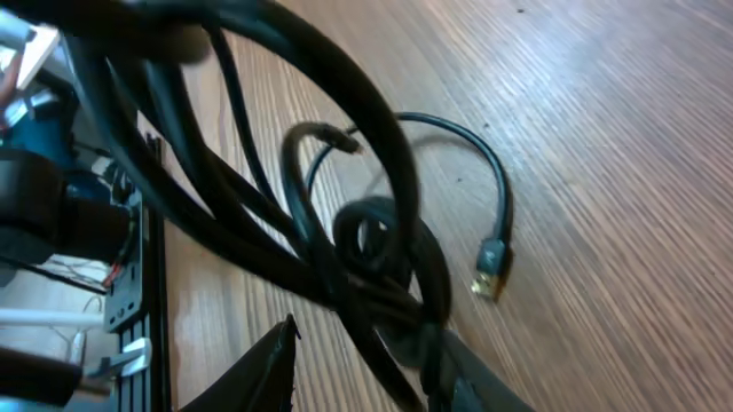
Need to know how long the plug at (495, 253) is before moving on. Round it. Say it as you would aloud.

three centimetres

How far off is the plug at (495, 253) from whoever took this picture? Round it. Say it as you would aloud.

twenty-one centimetres

